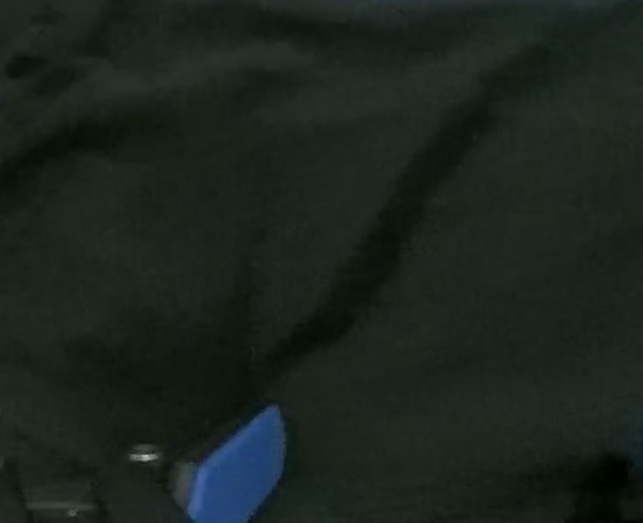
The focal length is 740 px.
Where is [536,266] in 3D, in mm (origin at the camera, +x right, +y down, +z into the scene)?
(62, 2, 208)

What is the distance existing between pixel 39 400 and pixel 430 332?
3.95 inches

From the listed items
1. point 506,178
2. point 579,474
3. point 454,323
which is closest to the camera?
point 579,474

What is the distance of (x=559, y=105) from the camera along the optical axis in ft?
0.82

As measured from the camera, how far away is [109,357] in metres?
0.16

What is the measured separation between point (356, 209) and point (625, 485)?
0.10 metres

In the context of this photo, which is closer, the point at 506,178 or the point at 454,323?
the point at 454,323

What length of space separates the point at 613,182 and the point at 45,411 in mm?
187

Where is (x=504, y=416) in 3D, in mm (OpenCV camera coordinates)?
(45, 39, 176)

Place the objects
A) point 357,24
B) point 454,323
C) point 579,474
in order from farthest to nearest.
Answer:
point 357,24 → point 454,323 → point 579,474

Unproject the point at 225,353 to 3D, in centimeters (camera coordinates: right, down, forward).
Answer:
(-2.3, 2.2, 17.4)

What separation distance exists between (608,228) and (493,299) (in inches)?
2.00

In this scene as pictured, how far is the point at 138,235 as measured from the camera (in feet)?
0.59

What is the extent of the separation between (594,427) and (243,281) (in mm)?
97

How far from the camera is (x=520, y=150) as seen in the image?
23.7 cm

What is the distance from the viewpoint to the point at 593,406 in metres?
0.18

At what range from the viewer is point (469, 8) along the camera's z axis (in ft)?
0.90

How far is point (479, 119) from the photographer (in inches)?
9.52

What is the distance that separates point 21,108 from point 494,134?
15.1 cm

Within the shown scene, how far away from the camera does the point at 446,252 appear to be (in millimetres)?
208

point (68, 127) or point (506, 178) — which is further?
point (506, 178)

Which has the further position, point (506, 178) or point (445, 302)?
point (506, 178)

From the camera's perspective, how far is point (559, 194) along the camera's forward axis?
0.23 meters
